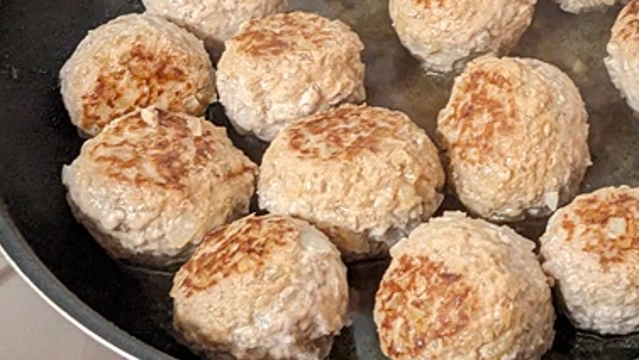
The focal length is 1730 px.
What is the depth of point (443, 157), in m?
0.504
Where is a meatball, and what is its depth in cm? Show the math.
Position in the image: (158, 185)
Edges: (68, 201), (255, 168)
Apparent span = sqrt((255 - 68)^2 + (201 - 168)^2) = 190 px
Actual span ≈ 5.3 cm
Depth = focal length * actual span / apparent span = 1730 * 5.3 / 190 = 48.3 cm
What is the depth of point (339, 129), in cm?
49.0
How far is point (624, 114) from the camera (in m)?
0.524
